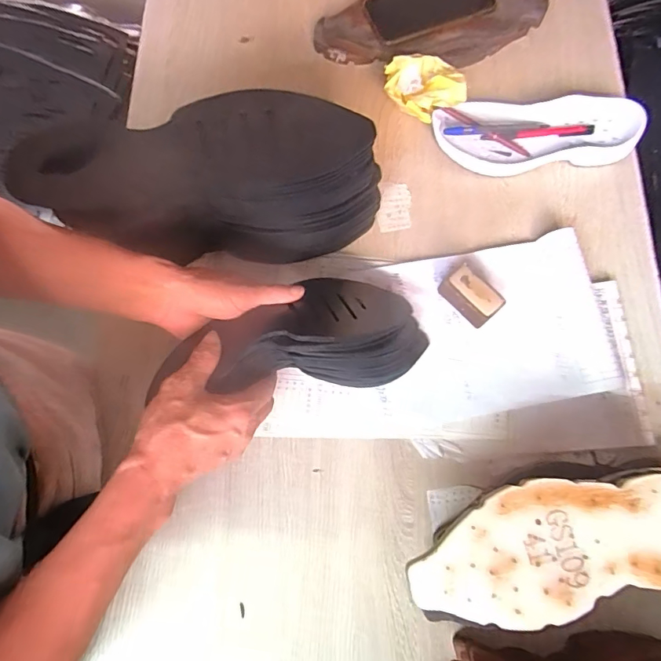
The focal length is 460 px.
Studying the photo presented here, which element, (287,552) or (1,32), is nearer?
(287,552)

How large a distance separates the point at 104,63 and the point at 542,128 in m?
1.14

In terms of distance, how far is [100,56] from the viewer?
1198 mm

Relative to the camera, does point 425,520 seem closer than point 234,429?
No

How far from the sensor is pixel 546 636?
0.46m

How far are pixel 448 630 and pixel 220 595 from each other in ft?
0.78

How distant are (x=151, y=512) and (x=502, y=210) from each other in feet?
1.70

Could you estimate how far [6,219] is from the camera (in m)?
0.35

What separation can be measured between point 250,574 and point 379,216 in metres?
0.44

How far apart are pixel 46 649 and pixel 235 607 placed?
0.23 meters

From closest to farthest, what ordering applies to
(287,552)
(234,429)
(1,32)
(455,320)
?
(234,429)
(287,552)
(455,320)
(1,32)

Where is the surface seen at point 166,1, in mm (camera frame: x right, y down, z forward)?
(-240, -483, 670)

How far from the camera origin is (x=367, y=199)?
0.49m

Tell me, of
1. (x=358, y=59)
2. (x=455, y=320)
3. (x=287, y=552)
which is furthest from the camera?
(x=358, y=59)

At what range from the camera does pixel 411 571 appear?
37.3 centimetres

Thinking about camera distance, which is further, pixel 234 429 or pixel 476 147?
pixel 476 147

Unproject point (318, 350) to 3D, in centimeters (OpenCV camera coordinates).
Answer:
(-1.1, 1.8, 40.5)

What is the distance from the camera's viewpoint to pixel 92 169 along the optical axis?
0.39m

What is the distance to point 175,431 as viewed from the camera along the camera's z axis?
343 mm

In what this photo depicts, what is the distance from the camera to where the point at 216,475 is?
49.0 centimetres

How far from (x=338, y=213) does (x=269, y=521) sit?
13.08 inches

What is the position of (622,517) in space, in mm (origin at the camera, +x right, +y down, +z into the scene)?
(244, 157, 382)

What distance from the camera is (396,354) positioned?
1.522ft
